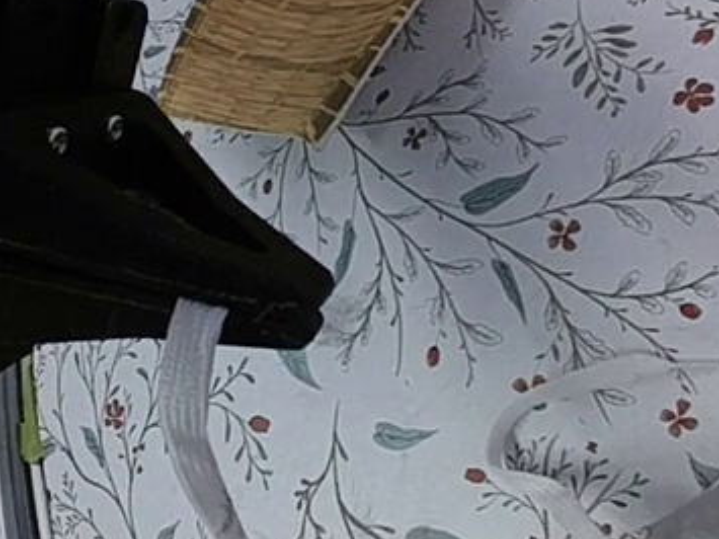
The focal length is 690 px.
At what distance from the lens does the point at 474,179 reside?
0.284 meters

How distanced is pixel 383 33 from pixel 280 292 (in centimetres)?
19.2

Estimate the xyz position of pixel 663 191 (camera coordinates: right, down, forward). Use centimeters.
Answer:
(11.4, -2.9, 24.1)

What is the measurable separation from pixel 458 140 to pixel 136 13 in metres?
0.167

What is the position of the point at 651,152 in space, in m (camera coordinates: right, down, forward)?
(0.113, -0.045, 0.249)

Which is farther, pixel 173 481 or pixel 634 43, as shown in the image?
pixel 173 481

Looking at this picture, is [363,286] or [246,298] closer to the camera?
[246,298]

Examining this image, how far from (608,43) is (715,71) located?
50 mm

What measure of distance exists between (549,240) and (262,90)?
0.163 m

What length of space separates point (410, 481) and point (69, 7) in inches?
7.72

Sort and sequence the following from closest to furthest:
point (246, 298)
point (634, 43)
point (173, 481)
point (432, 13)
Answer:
1. point (246, 298)
2. point (634, 43)
3. point (173, 481)
4. point (432, 13)

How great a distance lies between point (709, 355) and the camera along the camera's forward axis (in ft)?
0.699

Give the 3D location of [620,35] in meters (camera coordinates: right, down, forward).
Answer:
(0.112, -0.103, 0.274)

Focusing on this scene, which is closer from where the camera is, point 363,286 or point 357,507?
point 357,507

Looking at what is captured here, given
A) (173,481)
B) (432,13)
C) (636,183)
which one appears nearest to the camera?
(636,183)

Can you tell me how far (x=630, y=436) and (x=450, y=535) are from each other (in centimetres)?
7.4

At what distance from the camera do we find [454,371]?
10.18 inches

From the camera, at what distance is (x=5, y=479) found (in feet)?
1.228

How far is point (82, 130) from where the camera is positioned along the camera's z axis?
14.1cm

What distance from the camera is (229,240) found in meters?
0.147

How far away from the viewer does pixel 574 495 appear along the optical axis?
221 millimetres

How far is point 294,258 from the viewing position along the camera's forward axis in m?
0.143

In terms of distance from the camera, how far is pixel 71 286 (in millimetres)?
128
